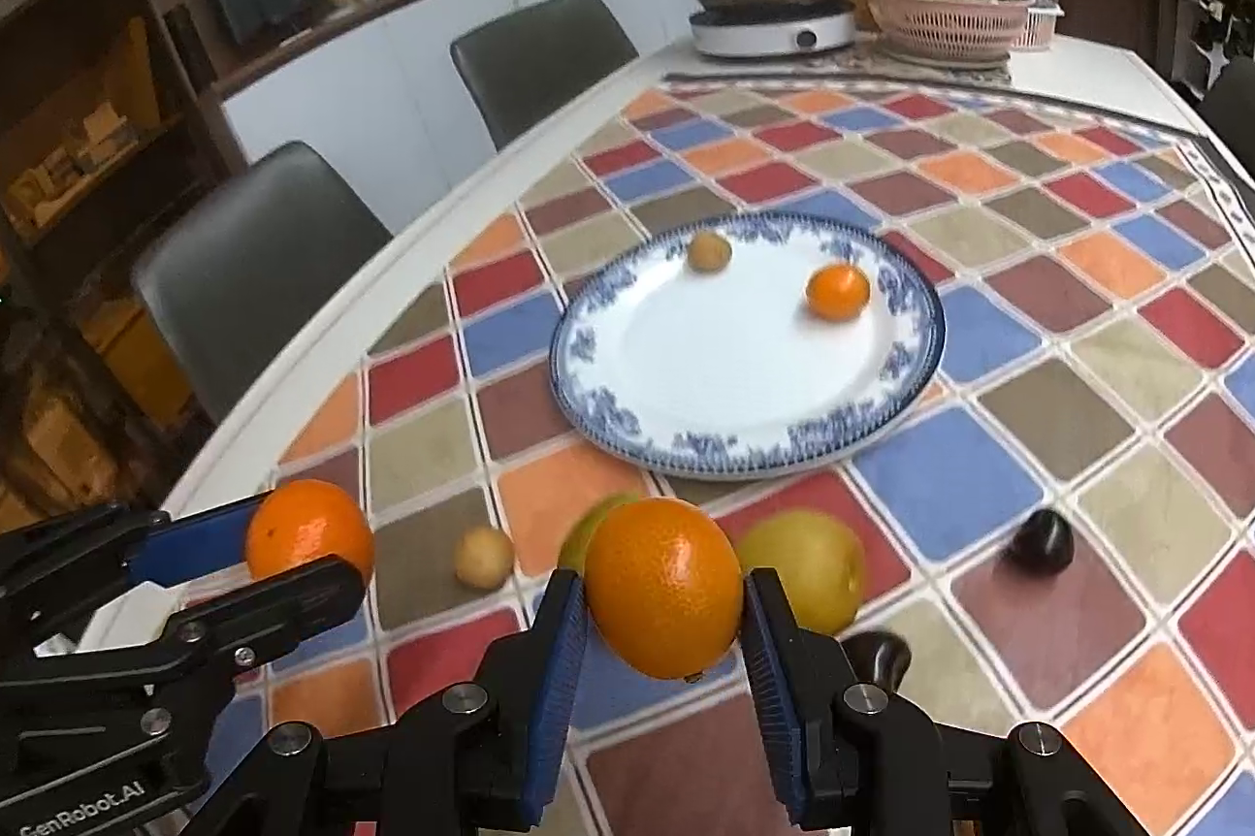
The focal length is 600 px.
### To be placed on the small tan fruit at (484, 556), does the blue-rimmed plate at (710, 376) have to go down or up in the frame?
down

### In terms of the image's left and right, which way does the blue-rimmed plate at (710, 376) go to reach the small tan fruit at (484, 556)?
left

### What is the depth of the small tan fruit at (484, 556) relative to the small orange at (661, 569), as seen from the camera: farther or closer?
farther

### is the blue-rimmed plate at (710, 376) closer to the camera than the small orange at (661, 569) or farther? one word please
farther

### Should the blue-rimmed plate at (710, 376) go down or up in the frame in order to reach the small orange at (661, 569)?
down

### Is the small orange at (661, 569) less than 7 cm in width?
yes

